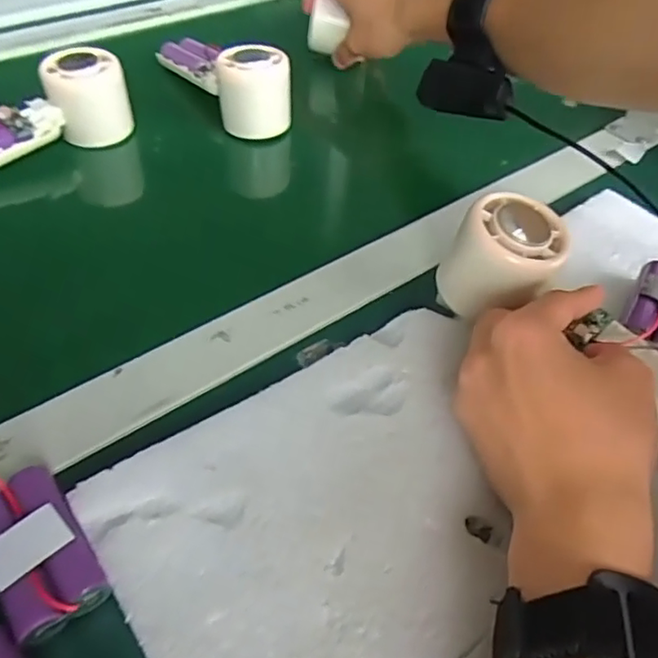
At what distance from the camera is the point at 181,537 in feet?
0.790

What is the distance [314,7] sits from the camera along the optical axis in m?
0.549

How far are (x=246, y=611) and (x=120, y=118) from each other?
0.379 m

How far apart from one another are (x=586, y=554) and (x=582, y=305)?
134 millimetres

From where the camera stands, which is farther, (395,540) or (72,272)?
(72,272)

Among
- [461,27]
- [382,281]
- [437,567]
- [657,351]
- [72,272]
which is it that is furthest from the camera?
[72,272]

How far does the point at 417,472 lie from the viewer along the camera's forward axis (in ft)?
0.900

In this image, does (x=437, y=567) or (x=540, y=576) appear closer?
(x=540, y=576)

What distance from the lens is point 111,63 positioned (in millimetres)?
444

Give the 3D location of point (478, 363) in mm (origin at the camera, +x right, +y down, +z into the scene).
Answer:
(65, 15, 257)

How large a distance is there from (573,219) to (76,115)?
365 millimetres

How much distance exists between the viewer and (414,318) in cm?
33.5

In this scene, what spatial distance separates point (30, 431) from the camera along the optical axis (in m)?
0.282

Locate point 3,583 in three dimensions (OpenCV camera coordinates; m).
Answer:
(-0.122, 0.096, 0.221)

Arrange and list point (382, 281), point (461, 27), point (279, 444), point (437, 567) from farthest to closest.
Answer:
1. point (461, 27)
2. point (382, 281)
3. point (279, 444)
4. point (437, 567)

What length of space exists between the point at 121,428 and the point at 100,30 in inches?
18.67

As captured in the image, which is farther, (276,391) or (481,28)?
(481,28)

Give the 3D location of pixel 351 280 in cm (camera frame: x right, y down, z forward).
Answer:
(1.4, -3.0, 37.1)

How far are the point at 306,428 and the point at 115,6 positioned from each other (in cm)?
55.9

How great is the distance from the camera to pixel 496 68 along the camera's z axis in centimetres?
41.8

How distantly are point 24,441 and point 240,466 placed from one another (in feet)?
0.346

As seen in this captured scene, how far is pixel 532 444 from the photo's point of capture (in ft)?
0.731

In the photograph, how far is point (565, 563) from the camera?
0.193 metres
